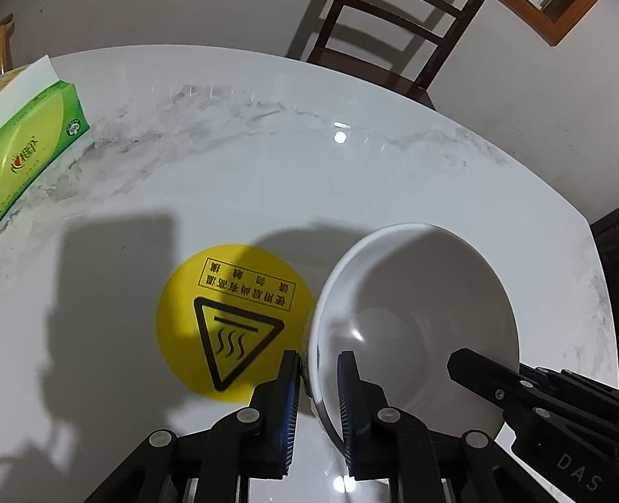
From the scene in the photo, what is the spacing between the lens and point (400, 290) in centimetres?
14.8

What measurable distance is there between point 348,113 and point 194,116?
0.16m

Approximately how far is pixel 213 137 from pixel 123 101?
12.1cm

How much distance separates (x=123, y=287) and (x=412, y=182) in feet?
0.84

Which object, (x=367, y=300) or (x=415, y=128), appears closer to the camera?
(x=367, y=300)

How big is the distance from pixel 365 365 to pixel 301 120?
222 millimetres

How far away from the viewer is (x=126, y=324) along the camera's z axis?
0.14m

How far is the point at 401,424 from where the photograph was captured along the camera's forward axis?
0.07 metres

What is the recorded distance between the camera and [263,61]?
0.30 m

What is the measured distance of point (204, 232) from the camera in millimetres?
184

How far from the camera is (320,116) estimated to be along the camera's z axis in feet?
0.89

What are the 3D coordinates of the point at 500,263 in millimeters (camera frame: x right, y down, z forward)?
(198, 7, 255)

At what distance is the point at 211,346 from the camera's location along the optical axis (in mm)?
154

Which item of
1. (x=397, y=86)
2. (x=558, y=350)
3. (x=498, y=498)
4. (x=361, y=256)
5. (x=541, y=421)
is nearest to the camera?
(x=498, y=498)

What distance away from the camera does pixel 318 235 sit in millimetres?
206

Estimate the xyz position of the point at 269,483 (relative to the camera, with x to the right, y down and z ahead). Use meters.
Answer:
(-0.025, 0.131, 0.125)

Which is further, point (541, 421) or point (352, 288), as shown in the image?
point (352, 288)

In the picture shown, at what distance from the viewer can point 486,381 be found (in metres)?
0.11

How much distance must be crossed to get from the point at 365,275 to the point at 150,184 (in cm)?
16.5

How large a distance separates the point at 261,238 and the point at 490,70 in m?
1.03

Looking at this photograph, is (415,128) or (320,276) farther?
(415,128)

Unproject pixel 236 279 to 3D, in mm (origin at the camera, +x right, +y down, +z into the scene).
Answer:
(-45, 17, 176)

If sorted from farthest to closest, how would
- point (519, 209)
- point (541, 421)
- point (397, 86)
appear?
point (397, 86)
point (519, 209)
point (541, 421)
